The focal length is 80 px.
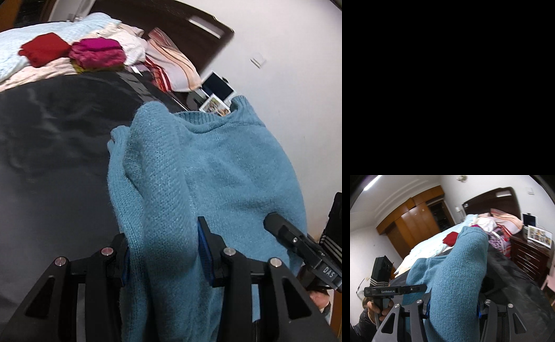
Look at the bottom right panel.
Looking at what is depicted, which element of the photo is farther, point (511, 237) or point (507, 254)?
point (507, 254)

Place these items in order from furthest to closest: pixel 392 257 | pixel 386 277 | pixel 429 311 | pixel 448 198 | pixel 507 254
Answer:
pixel 392 257
pixel 448 198
pixel 507 254
pixel 386 277
pixel 429 311

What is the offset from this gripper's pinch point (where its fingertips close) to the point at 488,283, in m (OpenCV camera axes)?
(0.095, 0.014, 0.067)

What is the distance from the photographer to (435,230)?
117.00 inches

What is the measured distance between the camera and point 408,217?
2.36 meters

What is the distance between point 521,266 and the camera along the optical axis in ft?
2.25

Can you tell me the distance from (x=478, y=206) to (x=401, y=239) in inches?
138.96

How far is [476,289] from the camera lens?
0.265 ft

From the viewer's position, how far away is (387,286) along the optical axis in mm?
170

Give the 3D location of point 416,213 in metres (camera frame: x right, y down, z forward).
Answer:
(-1.451, -2.029, 2.403)

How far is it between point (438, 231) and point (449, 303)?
3.36m

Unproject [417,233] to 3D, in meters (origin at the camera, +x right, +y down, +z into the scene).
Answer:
(-1.466, -1.302, 2.800)

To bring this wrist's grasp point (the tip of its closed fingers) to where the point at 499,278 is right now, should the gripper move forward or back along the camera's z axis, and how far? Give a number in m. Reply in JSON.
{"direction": "forward", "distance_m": 0.062}

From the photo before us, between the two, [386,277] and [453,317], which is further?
[386,277]

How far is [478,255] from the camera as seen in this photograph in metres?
0.11

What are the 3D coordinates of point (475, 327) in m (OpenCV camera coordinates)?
(0.024, 0.068, 0.065)

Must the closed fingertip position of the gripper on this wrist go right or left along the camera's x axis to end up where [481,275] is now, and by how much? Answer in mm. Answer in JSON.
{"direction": "right", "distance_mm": 33}

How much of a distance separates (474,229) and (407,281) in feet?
0.68

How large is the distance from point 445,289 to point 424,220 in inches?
131.76

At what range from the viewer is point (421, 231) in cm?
280.3

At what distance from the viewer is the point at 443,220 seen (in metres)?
3.78

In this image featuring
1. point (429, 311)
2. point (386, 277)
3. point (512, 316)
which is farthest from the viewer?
point (386, 277)

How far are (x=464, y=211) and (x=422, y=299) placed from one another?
2.63 metres

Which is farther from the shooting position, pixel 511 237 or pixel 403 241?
pixel 403 241

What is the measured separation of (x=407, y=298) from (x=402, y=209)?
3.57 metres

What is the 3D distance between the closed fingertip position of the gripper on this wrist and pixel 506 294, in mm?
134

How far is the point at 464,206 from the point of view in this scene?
1803 mm
